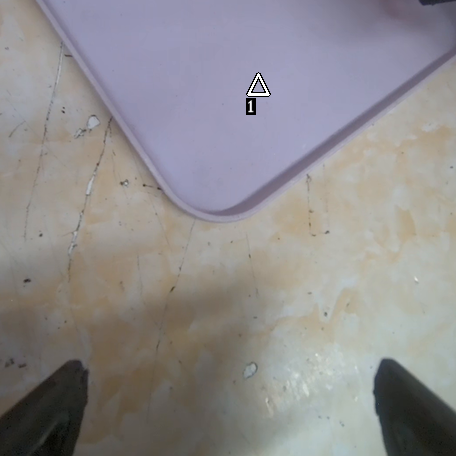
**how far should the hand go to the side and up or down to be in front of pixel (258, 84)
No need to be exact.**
right: 0.02m / up: 0.07m

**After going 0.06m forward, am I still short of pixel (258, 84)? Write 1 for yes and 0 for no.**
1

